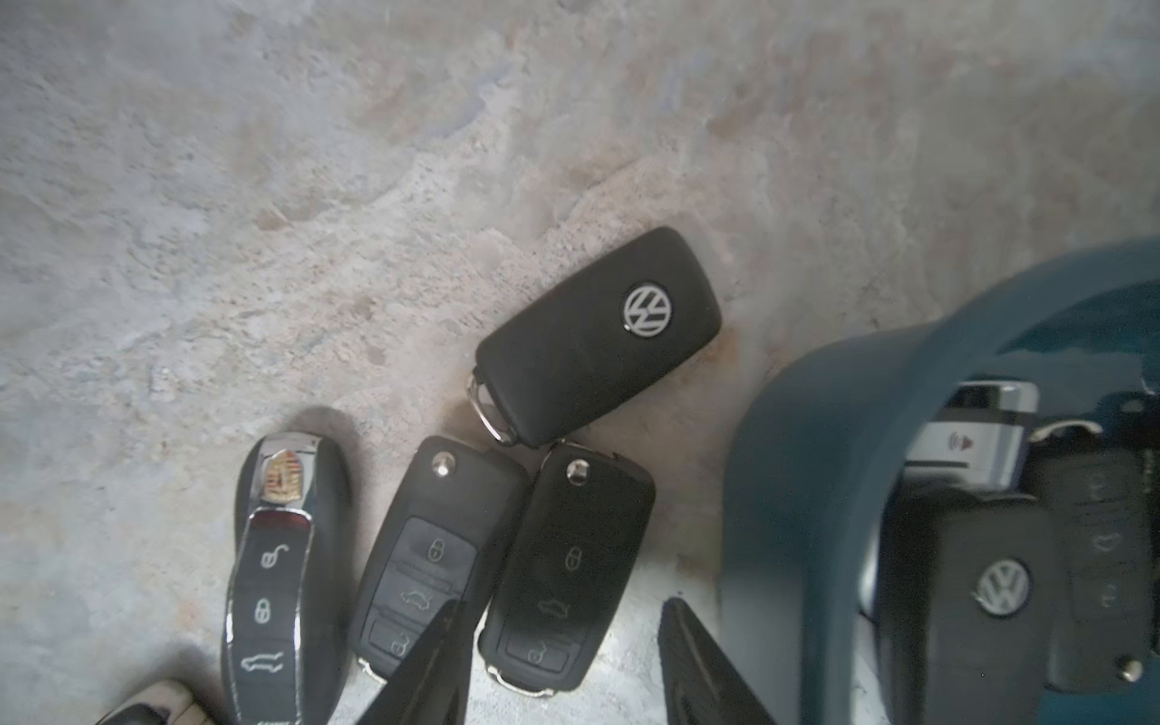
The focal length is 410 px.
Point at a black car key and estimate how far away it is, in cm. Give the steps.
Pixel: (586, 519)
Edge pixels: (522, 692), (608, 457)
Size in pixels = sqrt((608 - 522)^2 + (692 - 457)^2) = 250 px
Real size: about 6.6 cm
Distance = focal length * real size / size in pixels = 410 * 6.6 / 250 = 10.8 cm
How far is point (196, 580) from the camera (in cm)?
12.8
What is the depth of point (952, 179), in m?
0.125
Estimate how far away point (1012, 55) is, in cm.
12.3
